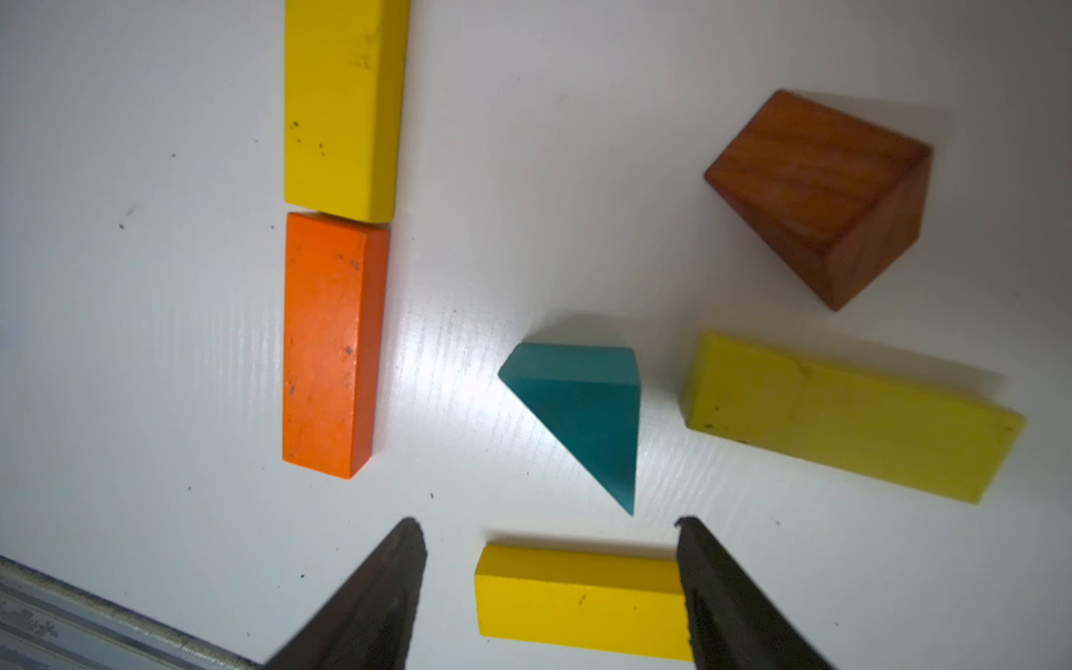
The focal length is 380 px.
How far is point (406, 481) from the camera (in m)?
0.158
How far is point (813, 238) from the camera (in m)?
0.097
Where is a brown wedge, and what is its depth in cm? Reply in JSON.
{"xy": [824, 196], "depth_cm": 9.7}
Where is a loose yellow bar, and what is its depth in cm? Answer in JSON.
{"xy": [579, 598], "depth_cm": 14.9}
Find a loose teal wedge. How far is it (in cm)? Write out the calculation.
Pixel: (579, 406)
Endpoints: (561, 443), (637, 370)
Size in pixels = √((637 − 561)² + (443 − 370)²) = 105 px
Actual size ≈ 3.0 cm
Depth = focal length × actual size ÷ size in pixels = 380 × 3.0 ÷ 105 = 10.9 cm
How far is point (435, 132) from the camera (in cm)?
12.4
